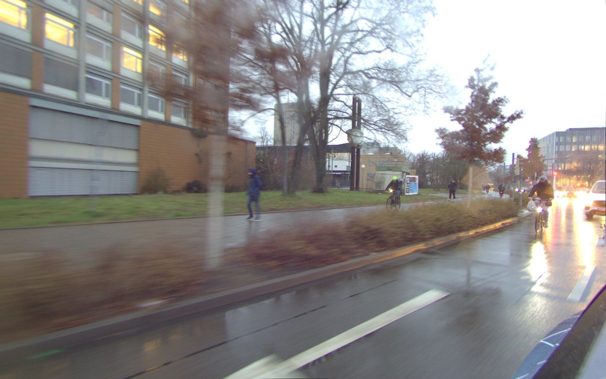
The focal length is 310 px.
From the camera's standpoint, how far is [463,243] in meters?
9.88

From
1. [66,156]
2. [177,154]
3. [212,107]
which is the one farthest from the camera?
[177,154]

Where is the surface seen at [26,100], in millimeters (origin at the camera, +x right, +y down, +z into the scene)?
(-13070, -3938, 15027)

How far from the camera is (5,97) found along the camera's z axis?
47.1 feet

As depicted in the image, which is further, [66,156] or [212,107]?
[66,156]

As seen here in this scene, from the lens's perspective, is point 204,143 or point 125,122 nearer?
point 125,122

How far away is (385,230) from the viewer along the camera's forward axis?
24.5 ft

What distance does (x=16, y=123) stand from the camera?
14690 mm

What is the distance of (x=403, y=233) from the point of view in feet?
24.9

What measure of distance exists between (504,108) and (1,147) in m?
21.8

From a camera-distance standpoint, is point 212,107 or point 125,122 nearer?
point 212,107

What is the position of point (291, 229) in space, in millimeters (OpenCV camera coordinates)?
(-167, 877, 6611)

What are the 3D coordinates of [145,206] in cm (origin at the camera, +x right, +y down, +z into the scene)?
(-550, 72, 1125)

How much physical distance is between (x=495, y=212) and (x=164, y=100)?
12971mm

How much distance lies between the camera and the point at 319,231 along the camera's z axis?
631cm

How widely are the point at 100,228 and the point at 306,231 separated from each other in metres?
5.26

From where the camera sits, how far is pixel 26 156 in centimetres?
1505

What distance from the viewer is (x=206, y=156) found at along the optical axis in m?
25.1

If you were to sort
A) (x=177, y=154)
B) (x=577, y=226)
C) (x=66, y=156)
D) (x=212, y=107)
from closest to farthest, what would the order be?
1. (x=212, y=107)
2. (x=577, y=226)
3. (x=66, y=156)
4. (x=177, y=154)

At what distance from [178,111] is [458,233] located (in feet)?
27.5

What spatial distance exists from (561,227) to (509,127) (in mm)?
4162

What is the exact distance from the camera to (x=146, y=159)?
20.8 metres

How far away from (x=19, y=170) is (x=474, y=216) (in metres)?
20.0
